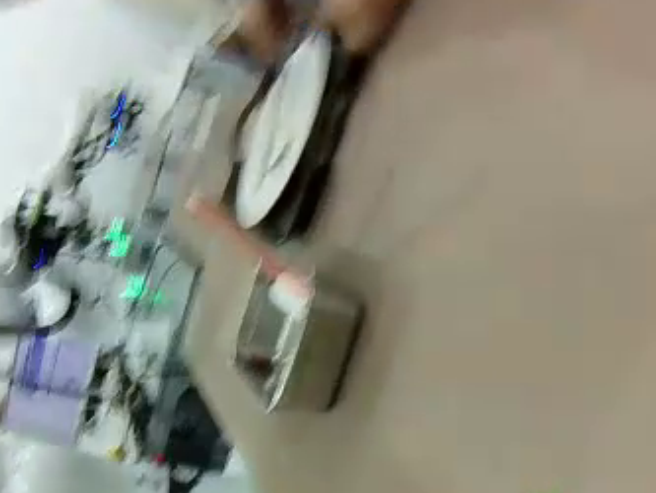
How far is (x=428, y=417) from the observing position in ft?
1.58

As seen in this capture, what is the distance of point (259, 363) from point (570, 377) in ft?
1.41

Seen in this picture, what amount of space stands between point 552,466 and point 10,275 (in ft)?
3.69

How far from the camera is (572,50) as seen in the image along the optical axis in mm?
449

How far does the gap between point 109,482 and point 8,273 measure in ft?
1.52

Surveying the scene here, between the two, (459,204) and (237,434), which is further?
(237,434)

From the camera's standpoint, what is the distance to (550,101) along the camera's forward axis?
0.46 metres

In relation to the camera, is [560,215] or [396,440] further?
[396,440]

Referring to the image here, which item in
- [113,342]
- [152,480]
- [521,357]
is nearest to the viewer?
[521,357]

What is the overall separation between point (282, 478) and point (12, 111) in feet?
16.07

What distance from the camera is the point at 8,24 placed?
15.418 feet

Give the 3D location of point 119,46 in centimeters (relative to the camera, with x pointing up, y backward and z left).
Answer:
(148.2, -493.6, 150.8)

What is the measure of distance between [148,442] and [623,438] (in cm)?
201.0

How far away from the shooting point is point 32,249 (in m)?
1.22

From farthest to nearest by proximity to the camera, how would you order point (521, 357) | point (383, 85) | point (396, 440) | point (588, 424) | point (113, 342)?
1. point (113, 342)
2. point (383, 85)
3. point (396, 440)
4. point (521, 357)
5. point (588, 424)

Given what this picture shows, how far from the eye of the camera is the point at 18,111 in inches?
191.19

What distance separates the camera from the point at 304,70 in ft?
3.07

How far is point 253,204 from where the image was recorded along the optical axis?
99.7 cm

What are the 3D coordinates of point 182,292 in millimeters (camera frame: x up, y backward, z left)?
(-145, -2276, 472)

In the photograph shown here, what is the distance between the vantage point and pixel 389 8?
29.43 inches

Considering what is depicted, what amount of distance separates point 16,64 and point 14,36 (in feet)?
0.68

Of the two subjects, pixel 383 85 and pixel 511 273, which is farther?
pixel 383 85

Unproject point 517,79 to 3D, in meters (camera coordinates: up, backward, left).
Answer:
(0.124, -0.501, -0.137)
